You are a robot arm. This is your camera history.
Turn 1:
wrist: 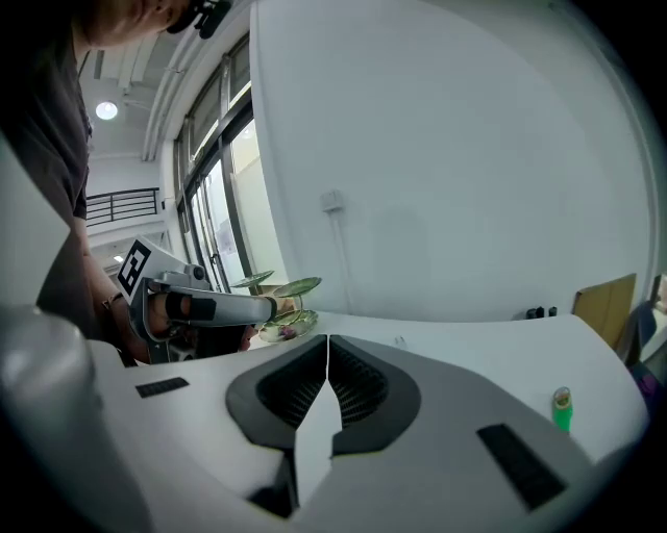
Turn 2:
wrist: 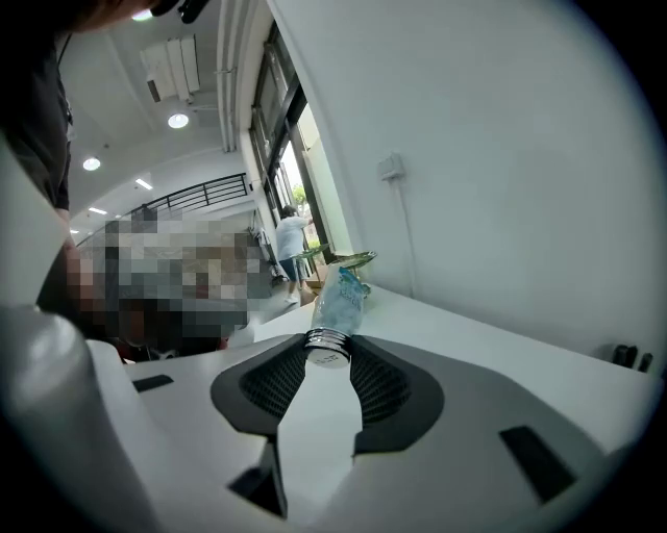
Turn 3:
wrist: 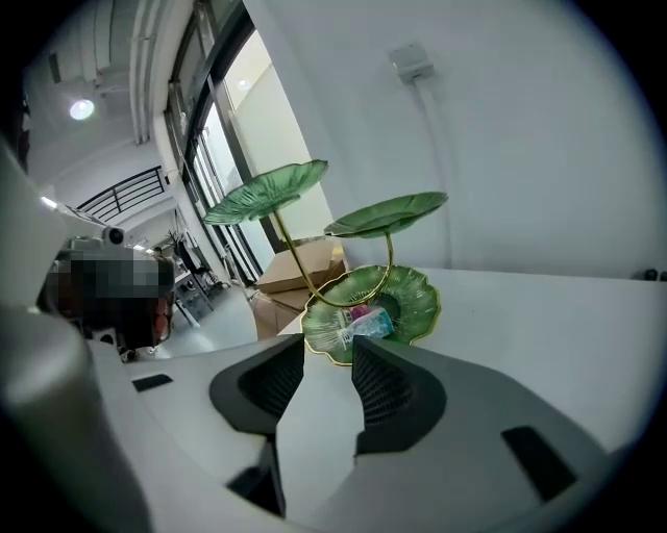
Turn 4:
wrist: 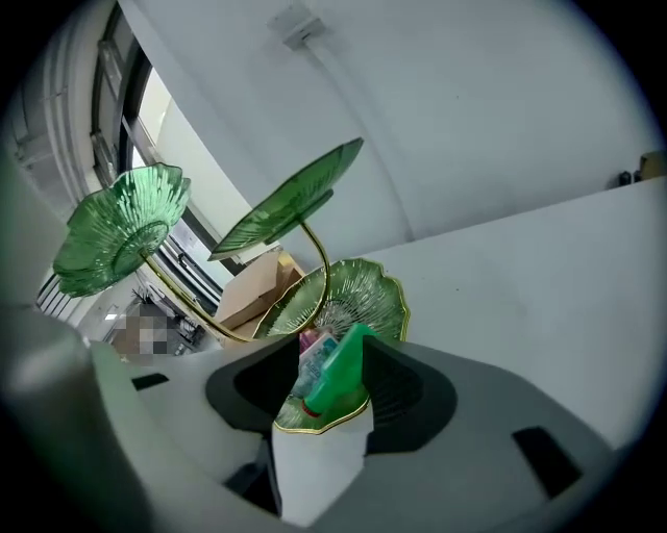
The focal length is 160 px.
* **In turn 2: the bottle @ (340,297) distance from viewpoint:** 4.6 inches
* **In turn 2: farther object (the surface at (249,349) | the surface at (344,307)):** the surface at (344,307)
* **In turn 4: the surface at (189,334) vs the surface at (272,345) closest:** the surface at (272,345)
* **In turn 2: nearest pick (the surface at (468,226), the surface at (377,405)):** the surface at (377,405)
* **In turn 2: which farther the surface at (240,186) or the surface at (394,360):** the surface at (240,186)
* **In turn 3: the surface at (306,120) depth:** 15.3 inches
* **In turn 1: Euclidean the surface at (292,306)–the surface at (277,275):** 25.2 inches
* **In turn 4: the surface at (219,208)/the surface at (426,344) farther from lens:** the surface at (219,208)
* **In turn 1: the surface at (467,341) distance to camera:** 13.0 inches
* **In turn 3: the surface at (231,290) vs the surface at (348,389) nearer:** the surface at (348,389)
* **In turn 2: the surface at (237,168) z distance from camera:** 168.5 inches
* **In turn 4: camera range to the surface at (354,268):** 9.9 inches
